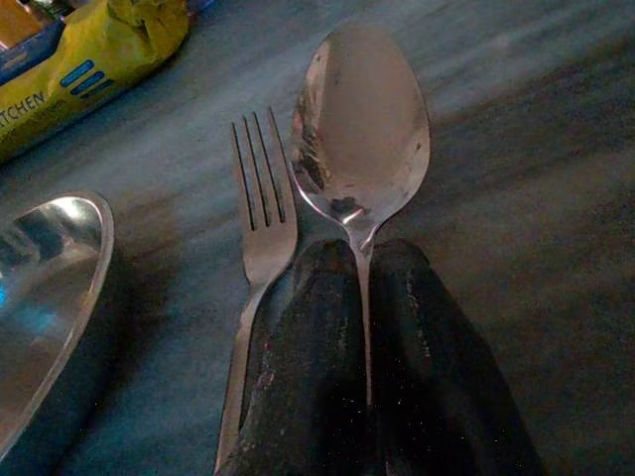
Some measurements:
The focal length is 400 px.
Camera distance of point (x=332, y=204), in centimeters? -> 11.4cm
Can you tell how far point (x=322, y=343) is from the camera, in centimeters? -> 6.2cm
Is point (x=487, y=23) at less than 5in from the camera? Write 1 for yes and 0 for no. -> 0
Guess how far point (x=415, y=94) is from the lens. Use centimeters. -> 11.6cm
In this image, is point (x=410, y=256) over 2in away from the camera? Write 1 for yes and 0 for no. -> 1
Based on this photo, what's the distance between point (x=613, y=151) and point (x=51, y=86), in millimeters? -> 355mm
